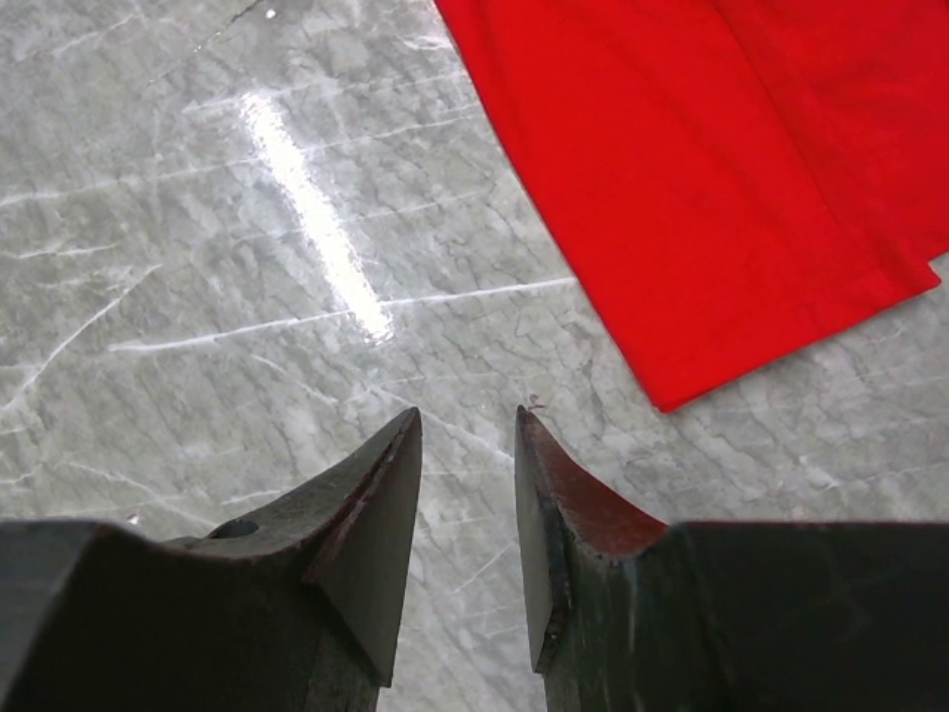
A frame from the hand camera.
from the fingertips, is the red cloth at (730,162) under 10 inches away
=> Yes.
